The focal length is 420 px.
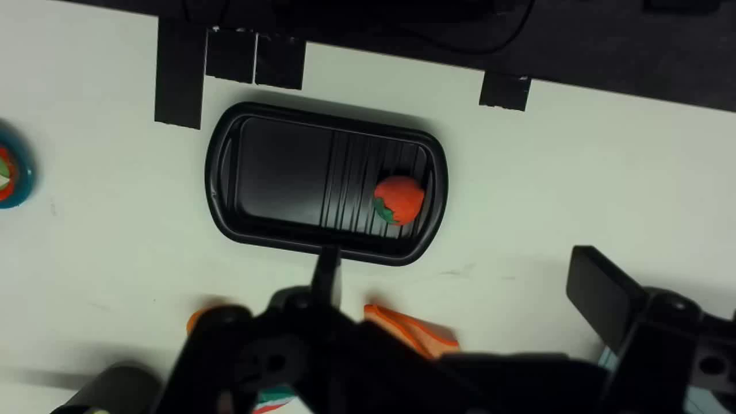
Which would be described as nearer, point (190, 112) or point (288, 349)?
point (288, 349)

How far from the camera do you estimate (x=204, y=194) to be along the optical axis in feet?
1.59

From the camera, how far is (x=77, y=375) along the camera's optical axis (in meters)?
0.56

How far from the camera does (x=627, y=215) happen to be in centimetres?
48.3

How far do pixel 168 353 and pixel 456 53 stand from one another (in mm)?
1017

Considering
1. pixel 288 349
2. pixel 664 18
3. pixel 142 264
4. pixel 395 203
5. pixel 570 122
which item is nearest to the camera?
pixel 288 349

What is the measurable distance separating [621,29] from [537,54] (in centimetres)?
23.2

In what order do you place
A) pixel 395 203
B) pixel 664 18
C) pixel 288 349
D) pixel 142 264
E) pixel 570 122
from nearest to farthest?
pixel 288 349
pixel 395 203
pixel 570 122
pixel 142 264
pixel 664 18

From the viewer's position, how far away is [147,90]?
0.45 meters

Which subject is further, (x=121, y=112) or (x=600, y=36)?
(x=600, y=36)

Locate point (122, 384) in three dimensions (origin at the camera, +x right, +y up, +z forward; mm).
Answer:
(-306, -219, 524)

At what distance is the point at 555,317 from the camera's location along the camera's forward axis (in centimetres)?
52.2

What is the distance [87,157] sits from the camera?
0.47 meters

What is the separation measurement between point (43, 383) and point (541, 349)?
0.66 m

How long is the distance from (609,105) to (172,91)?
46.6 cm

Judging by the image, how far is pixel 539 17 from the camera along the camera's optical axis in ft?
3.81

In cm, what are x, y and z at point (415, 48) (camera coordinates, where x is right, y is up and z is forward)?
(12.6, 44.0, 116.0)

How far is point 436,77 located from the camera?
17.42 inches

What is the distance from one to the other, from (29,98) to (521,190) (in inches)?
21.57

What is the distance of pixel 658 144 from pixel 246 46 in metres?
0.45

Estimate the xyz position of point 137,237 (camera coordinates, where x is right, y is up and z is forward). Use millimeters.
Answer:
(-277, -35, 503)

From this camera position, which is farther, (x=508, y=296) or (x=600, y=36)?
(x=600, y=36)

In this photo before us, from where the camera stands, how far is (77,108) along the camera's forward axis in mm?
459
